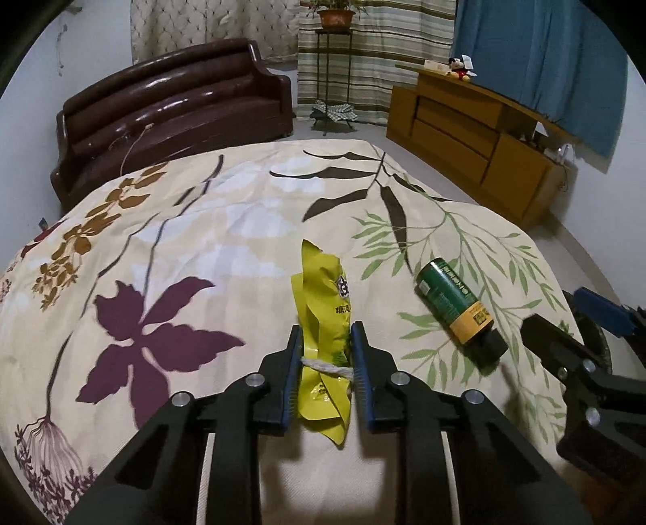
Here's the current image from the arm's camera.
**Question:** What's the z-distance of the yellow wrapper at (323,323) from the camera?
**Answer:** 0.108 meters.

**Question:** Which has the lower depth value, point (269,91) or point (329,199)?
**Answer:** Point (329,199).

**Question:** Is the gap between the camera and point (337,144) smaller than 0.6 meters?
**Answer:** Yes.

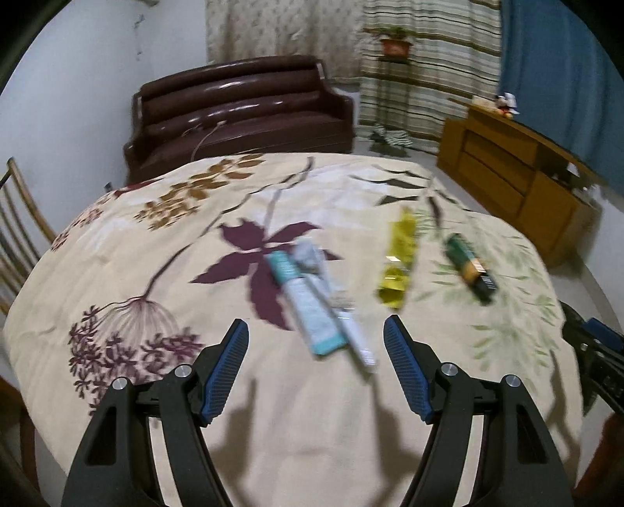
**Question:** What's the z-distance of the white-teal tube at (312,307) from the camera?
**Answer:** 0.166 meters.

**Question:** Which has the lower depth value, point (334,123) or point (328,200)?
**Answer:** Point (328,200).

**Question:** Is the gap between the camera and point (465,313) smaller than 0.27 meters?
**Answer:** Yes.

